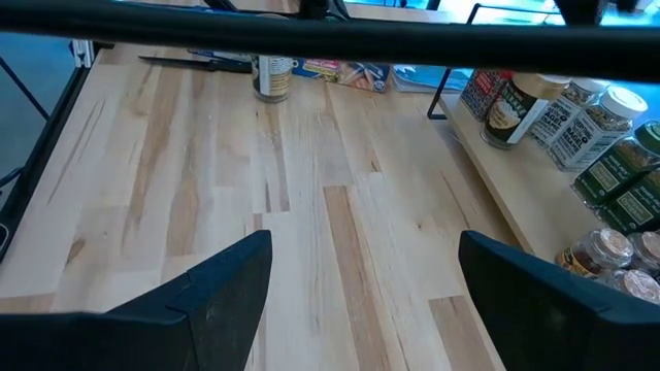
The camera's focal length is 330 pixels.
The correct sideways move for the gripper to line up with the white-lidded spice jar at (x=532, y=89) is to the right.
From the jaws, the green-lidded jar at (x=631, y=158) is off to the right as seen in the photo.
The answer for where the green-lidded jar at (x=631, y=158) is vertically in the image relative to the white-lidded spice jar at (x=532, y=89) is down.
